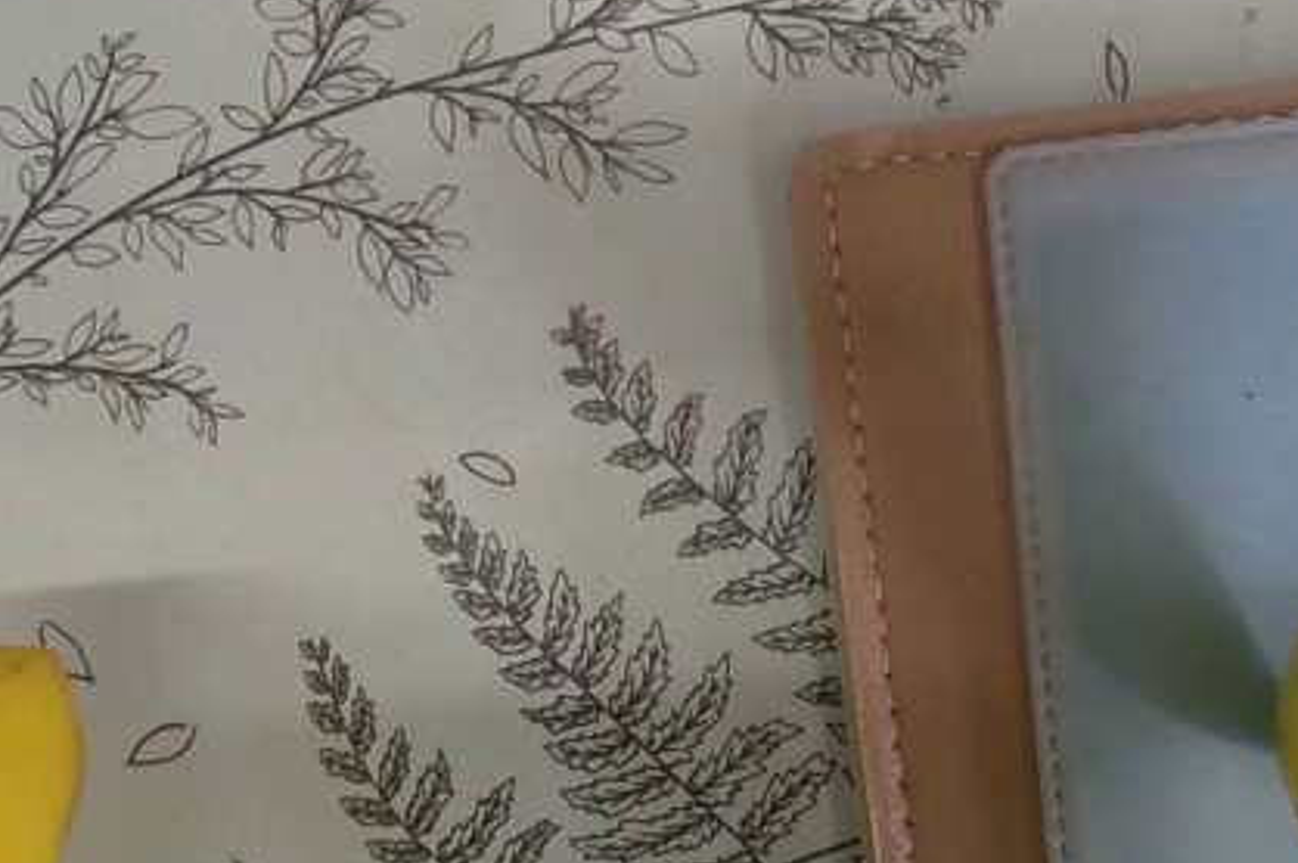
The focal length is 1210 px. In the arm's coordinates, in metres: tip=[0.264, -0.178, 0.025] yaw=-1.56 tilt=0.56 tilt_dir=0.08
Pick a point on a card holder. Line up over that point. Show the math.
Card holder: pixel (957, 653)
Where the gripper would land: (682, 660)
Gap right in the picture ~ 0.024 m
Gap up in the picture ~ 0.002 m
Picture right, in the arm's axes = (cos(yaw), sin(yaw)) = (cos(-1.56), sin(-1.56)) = (0.011, -1.000)
Picture up, in the arm's axes = (-sin(yaw), cos(yaw)) = (1.000, 0.011)
Move = gap right * picture right + gap up * picture up = 0.024 * (0.011, -1.000) + 0.002 * (1.000, 0.011) = (0.002, -0.024) m
New position = tip + move = (0.264, -0.178) + (0.002, -0.024) = (0.266, -0.202) m
Length of the move = sqrt(0.002**2 + (-0.024)**2) = 0.024 m
Already lined up (within 0.02 m)? 0.024 >= 0.02, so no
